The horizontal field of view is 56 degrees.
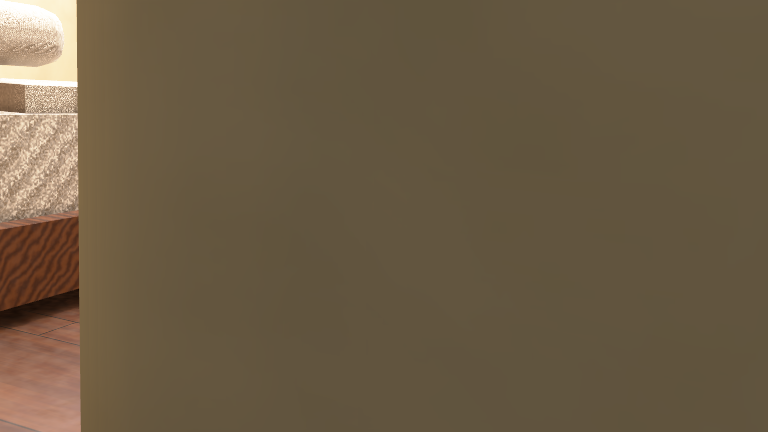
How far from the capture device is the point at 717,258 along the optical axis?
1.328 feet

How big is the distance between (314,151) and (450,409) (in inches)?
7.64

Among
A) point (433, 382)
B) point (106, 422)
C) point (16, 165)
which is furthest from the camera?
point (16, 165)

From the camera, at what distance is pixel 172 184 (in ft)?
1.782

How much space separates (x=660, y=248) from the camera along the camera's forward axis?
16.37 inches

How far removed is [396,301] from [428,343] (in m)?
0.035

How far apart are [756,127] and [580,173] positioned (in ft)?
0.310

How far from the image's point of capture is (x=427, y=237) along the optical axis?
18.50 inches

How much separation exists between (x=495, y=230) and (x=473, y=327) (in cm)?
6.5

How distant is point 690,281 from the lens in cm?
41.2

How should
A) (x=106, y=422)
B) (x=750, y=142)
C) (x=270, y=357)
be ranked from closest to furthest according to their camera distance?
(x=750, y=142)
(x=270, y=357)
(x=106, y=422)

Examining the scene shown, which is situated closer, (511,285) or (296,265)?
(511,285)

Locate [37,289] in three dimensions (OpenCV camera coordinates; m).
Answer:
(-0.961, 0.204, 2.023)

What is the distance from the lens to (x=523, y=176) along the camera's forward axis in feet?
1.446

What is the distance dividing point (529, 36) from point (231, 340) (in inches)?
11.89

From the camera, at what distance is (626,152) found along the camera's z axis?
41.6 cm

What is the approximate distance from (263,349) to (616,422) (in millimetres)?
247

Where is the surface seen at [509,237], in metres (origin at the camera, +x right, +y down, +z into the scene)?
(0.077, 0.013, 0.449)

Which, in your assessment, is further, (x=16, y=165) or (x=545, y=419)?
(x=16, y=165)

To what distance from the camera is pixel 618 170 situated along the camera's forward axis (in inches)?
16.50

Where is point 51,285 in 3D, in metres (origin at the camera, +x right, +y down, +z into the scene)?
(-0.942, 0.197, 2.067)

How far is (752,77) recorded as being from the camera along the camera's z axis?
38.7 cm
